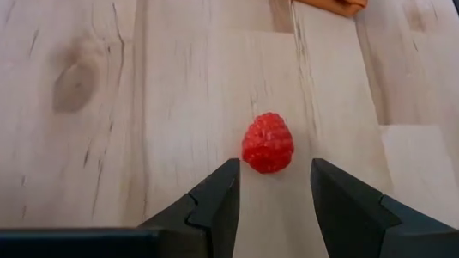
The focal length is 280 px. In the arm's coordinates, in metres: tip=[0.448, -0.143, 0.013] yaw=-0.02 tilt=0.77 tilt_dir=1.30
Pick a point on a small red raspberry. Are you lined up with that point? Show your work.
Small red raspberry: pixel (268, 143)
Going straight down, the gripper lands at: (266, 183)
Gap right in the picture ≈ -0.002 m
Gap up in the picture ≈ 0.015 m
Picture right, in the arm's axes = (cos(yaw), sin(yaw)) = (cos(-0.02), sin(-0.02)) = (1.000, -0.020)
Picture up, in the arm's axes = (-sin(yaw), cos(yaw)) = (0.020, 1.000)
Move = gap right · picture right + gap up · picture up = -0.002 · (1.000, -0.020) + 0.015 · (0.020, 1.000) = (-0.002, 0.015) m
Goal = tip + move = (0.448, -0.143) + (-0.002, 0.015) = (0.446, -0.128) m
Length of the move = √((-0.002)² + 0.015²) = 0.015 m
Lined up (within 0.02 m)? 0.015 < 0.02, so yes
